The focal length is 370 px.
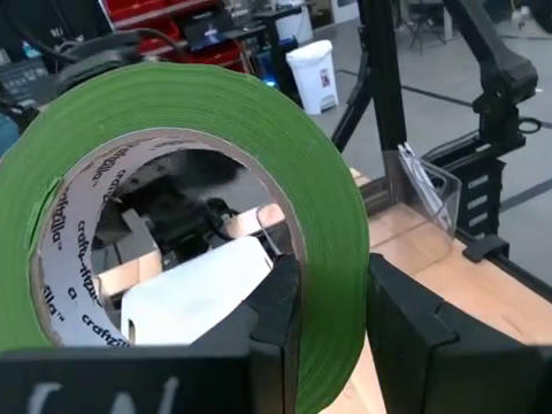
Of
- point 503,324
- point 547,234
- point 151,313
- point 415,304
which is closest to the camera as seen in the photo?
point 415,304

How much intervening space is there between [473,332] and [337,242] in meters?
0.045

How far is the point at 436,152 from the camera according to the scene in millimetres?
721

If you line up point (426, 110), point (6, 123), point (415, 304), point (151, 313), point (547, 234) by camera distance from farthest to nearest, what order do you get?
point (426, 110) > point (6, 123) > point (547, 234) > point (151, 313) > point (415, 304)

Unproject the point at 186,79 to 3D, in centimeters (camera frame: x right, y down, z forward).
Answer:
(-2.4, -3.5, 10.3)

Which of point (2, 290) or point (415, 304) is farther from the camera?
point (2, 290)

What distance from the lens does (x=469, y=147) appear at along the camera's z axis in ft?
2.317

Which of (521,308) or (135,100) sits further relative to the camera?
(521,308)

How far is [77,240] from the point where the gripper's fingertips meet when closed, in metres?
0.085

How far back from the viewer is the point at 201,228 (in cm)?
54.9

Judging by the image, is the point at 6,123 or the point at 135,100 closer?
the point at 135,100

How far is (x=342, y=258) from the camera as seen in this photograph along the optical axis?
0.329 ft

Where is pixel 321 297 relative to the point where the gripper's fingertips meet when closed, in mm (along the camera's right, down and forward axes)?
(-5, 4, -8)

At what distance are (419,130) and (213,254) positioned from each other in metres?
2.765

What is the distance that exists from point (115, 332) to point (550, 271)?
1.906 m

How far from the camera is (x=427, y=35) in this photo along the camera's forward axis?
5085 mm

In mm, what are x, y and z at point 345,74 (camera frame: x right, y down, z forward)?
(785, -1489, 4143)

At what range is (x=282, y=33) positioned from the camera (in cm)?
412.1

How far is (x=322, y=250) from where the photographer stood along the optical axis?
0.331ft

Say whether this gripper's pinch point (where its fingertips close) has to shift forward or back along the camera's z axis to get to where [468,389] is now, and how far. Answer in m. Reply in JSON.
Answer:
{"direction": "back", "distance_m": 0.058}

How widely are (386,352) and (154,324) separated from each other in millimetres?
500

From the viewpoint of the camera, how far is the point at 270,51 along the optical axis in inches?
150.84

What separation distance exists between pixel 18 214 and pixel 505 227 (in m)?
2.148

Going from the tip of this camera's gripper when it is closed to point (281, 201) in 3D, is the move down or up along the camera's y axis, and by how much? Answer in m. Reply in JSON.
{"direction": "up", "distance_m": 0.022}

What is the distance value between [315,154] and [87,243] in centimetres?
8.5

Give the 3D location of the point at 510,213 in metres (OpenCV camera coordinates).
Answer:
(1.265, 0.034, 1.924)

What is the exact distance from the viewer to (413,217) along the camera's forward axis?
59.9 cm
